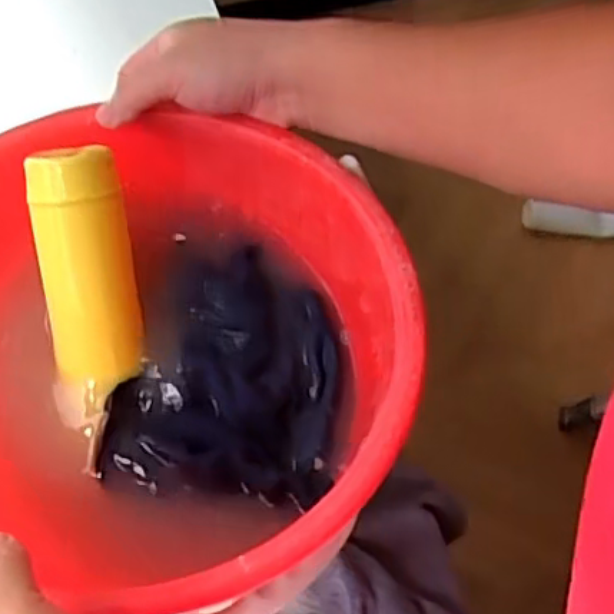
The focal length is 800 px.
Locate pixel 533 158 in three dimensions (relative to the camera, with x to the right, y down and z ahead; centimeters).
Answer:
(10.8, -7.1, 41.2)

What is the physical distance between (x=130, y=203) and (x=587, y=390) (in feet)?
3.23

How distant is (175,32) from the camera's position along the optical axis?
458 millimetres

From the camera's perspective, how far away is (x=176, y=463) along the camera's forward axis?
0.44 metres

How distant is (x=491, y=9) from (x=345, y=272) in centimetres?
151.3

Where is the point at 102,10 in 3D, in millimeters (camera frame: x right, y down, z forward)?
(-361, -518, 1441)

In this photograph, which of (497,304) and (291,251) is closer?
(291,251)

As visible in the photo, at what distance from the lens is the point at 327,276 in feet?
1.57

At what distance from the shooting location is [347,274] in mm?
465

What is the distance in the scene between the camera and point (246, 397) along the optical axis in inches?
18.39

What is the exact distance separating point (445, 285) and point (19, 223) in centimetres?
92.3

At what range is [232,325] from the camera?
474 mm

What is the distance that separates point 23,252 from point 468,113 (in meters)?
0.24

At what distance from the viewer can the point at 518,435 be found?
1.29 m

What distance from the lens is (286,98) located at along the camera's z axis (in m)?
0.45

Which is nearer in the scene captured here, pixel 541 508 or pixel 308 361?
pixel 308 361

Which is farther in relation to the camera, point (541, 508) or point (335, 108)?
point (541, 508)

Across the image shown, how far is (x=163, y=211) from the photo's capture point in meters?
0.50

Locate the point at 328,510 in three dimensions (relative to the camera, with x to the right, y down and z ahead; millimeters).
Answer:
(9, 89, 348)

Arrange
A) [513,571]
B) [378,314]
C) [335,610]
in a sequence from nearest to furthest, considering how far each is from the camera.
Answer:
[378,314]
[335,610]
[513,571]

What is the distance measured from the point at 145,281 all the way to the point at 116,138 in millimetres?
87

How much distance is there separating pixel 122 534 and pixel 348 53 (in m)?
0.28

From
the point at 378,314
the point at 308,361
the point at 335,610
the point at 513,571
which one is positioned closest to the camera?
the point at 378,314
